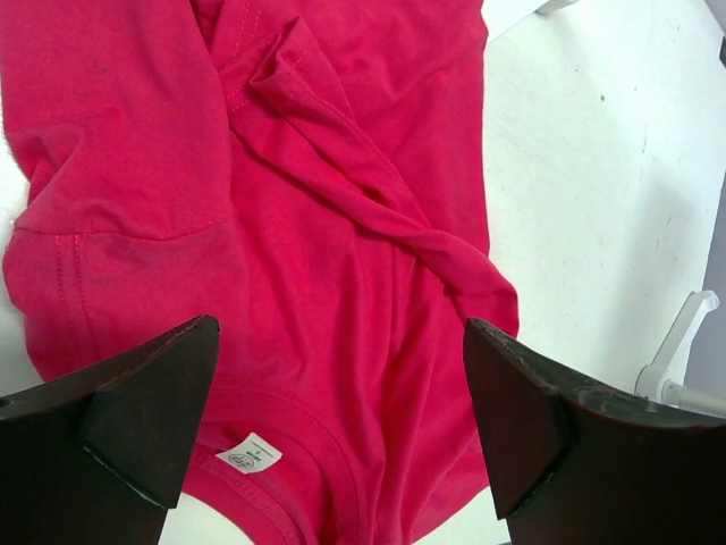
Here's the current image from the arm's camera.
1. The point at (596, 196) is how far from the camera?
Somewhere near 48.6 centimetres.
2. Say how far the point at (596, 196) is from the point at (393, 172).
approx 30.8 centimetres
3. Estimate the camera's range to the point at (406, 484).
32.8 centimetres, roughly.
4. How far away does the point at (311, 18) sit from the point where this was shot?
25.5 centimetres or so.
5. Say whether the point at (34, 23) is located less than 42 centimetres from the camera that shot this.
Yes.
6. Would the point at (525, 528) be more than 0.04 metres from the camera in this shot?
Yes.
